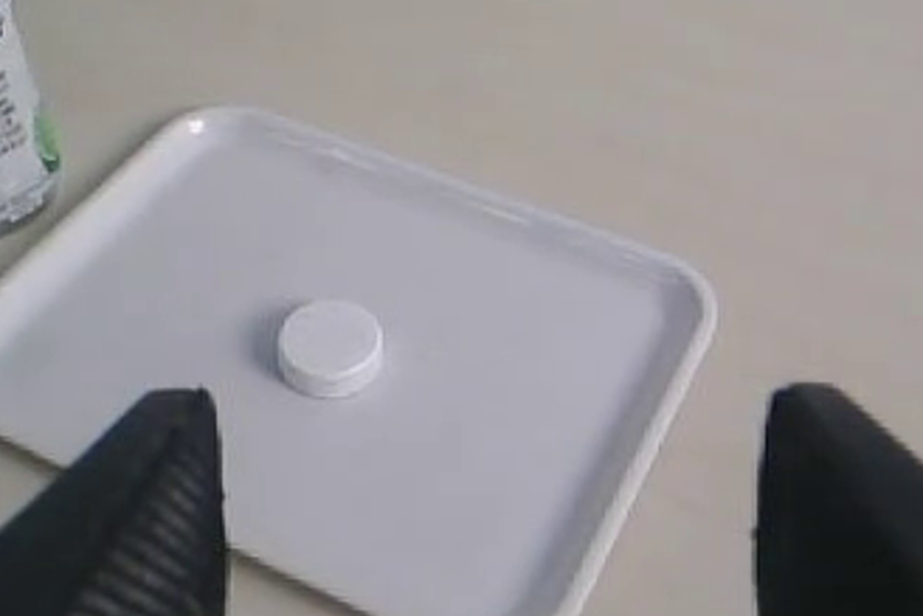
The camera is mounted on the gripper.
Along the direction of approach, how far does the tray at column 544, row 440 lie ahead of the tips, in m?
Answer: 0.339 metres
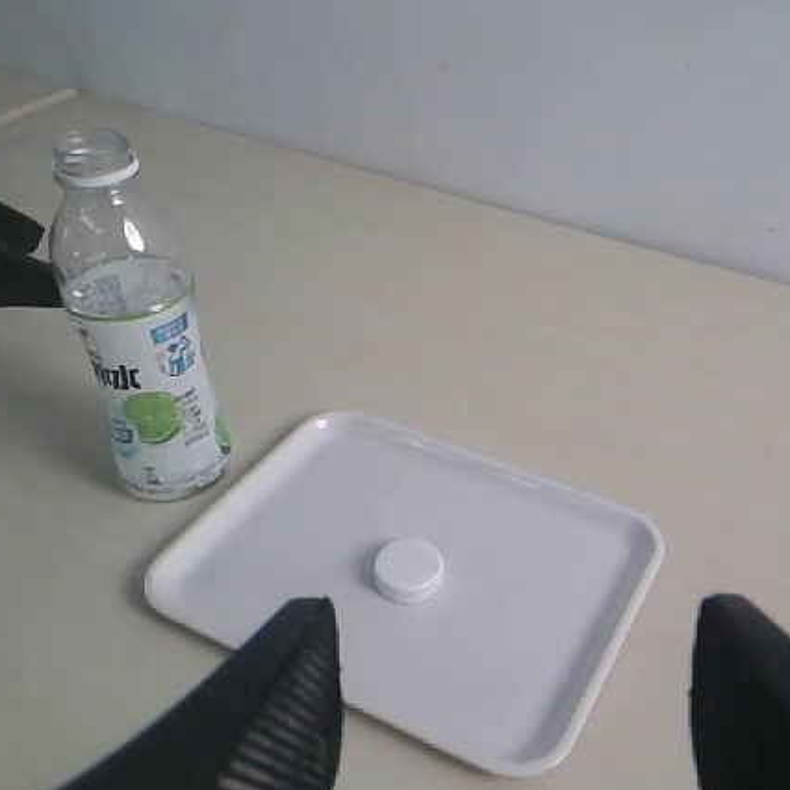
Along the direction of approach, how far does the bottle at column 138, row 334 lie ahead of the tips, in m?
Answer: 0.373 metres
